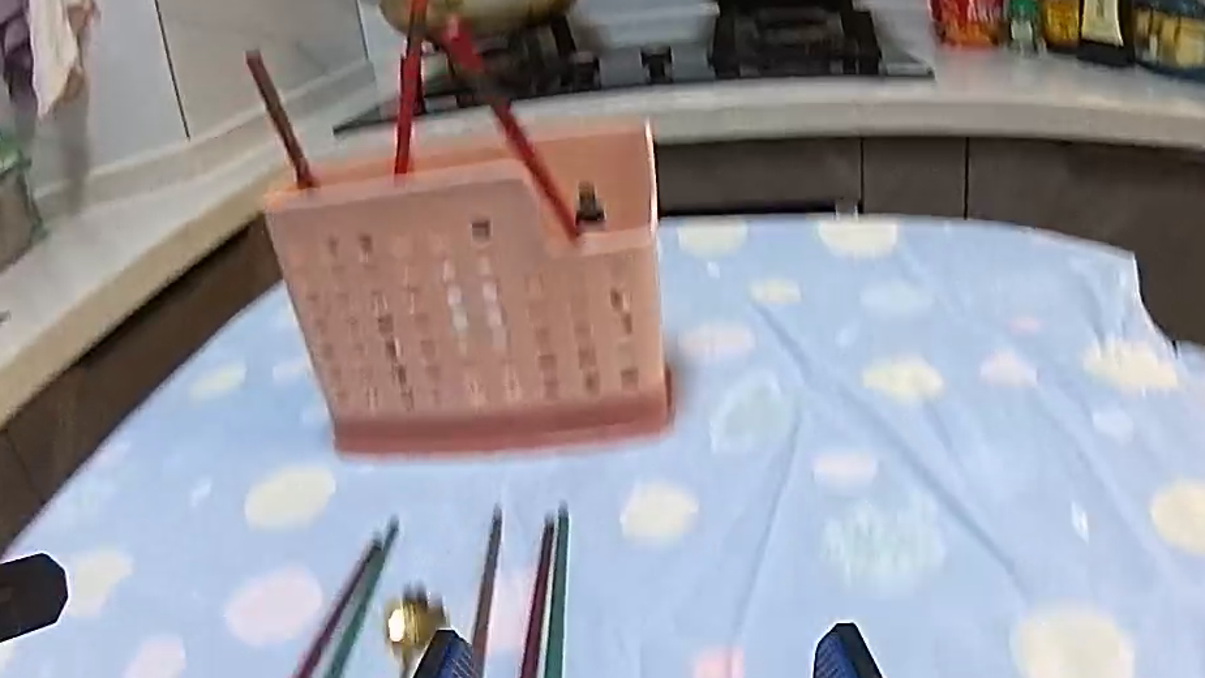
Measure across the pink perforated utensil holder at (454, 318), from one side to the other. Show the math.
Physical span ≈ 15.8 cm
Edges: (454, 143), (481, 450)
Span in the image = √((481 − 454)² + (450 − 143)²) = 308 px
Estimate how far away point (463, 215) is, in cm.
33.5
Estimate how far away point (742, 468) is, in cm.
37.3
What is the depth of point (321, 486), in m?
0.395
